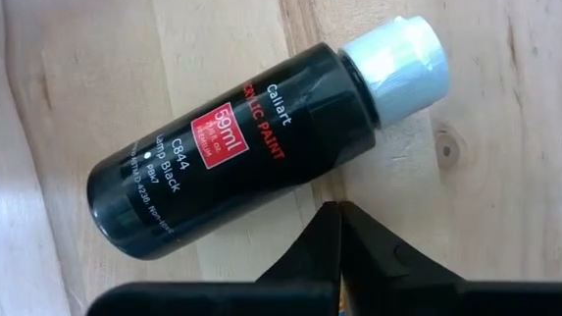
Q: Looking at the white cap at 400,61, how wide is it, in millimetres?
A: Maybe 20 millimetres.
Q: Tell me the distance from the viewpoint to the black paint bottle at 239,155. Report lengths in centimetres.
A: Depth: 6.9 centimetres.
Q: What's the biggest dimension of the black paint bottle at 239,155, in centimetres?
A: My estimate is 8.9 centimetres.
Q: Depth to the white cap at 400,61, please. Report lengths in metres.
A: The white cap at 400,61 sits about 0.074 metres away.
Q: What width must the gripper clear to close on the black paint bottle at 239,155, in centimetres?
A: That'd be about 2.6 centimetres.
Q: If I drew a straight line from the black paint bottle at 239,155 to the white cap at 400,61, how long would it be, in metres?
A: Around 0.043 metres, point to point.
